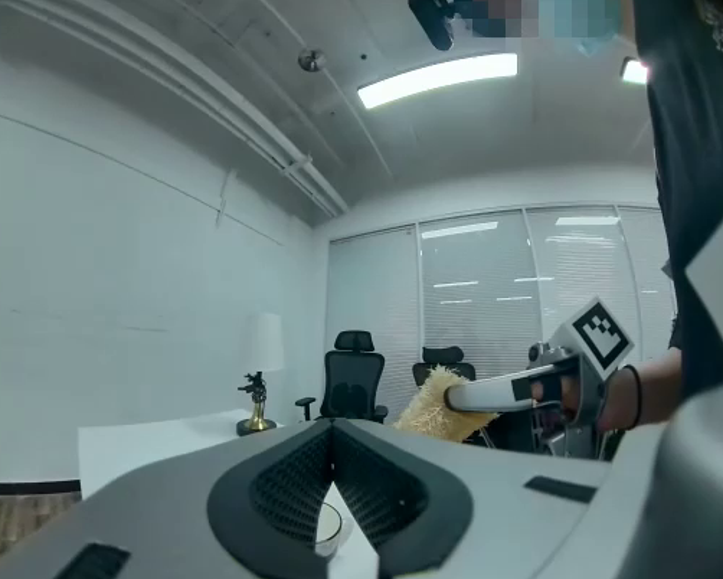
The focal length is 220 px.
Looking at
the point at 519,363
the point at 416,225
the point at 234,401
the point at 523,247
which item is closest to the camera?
the point at 234,401

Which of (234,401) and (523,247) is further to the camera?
(523,247)

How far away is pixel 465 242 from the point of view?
2.187m

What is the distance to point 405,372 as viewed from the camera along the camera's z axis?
6.911ft

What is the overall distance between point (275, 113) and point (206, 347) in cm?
265.4

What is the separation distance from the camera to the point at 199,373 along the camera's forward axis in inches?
51.77

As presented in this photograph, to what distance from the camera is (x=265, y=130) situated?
1.565 metres

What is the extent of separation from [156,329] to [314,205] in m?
2.700

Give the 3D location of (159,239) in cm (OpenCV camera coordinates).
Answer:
(-142.3, -40.2, 116.1)

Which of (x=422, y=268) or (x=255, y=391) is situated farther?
(x=422, y=268)

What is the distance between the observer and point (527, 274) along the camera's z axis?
187.1 cm

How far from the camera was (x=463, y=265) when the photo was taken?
2.143 m

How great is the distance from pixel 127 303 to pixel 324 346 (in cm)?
202.4

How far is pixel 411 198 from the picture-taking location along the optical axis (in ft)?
8.480

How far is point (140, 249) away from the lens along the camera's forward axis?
3.376 ft

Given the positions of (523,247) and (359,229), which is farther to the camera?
(359,229)

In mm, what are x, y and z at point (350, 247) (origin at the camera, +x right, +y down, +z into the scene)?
(-130, -541, 2755)

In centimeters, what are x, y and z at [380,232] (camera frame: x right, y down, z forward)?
(24.1, -68.9, 263.8)

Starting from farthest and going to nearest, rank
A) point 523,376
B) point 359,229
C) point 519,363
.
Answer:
point 359,229
point 519,363
point 523,376

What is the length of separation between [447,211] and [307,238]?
1798 mm

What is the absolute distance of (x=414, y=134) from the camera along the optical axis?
2.370 m

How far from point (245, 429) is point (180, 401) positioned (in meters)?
1.200

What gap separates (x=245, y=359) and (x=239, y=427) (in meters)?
0.224
